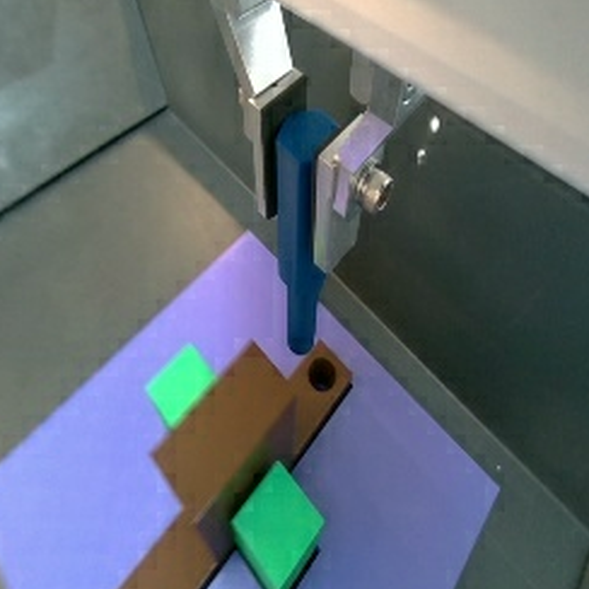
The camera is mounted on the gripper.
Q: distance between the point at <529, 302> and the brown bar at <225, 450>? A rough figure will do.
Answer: Approx. 22 centimetres
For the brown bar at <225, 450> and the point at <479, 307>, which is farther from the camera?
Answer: The point at <479, 307>
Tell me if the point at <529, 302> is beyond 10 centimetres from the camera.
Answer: Yes
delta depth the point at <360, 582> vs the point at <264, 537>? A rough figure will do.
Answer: Approx. 4 centimetres
